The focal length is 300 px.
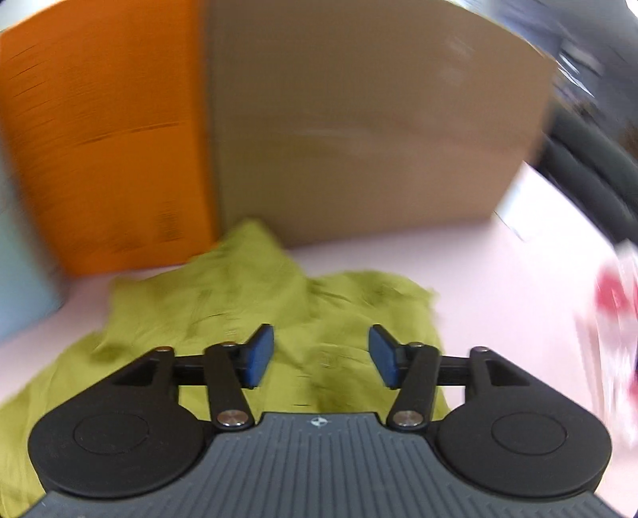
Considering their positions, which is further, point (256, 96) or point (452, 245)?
point (452, 245)

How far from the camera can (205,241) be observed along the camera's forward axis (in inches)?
11.12

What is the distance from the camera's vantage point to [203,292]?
264mm

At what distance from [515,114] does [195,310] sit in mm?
402

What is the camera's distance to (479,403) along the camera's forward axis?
0.200 ft

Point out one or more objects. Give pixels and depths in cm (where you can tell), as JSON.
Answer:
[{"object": "brown cardboard box", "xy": [359, 140], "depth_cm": 24.6}, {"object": "orange box", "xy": [108, 140], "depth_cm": 16.9}, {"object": "pale blue box", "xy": [20, 271]}]

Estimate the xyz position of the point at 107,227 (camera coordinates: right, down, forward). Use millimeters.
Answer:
(-201, -34, 225)

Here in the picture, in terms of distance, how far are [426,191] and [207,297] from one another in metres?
0.262

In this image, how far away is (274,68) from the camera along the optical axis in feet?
0.575

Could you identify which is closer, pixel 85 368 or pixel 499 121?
pixel 85 368

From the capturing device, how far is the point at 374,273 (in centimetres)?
28.7

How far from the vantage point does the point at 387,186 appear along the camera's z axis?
0.989 feet

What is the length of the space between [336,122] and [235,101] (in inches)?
3.34

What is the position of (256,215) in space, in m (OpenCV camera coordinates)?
(-0.063, -0.046, 0.278)

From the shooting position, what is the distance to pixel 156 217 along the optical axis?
0.240 meters

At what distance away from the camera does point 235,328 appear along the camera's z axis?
23.6cm

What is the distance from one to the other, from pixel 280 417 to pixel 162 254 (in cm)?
26.8

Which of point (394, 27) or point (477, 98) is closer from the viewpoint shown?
point (394, 27)
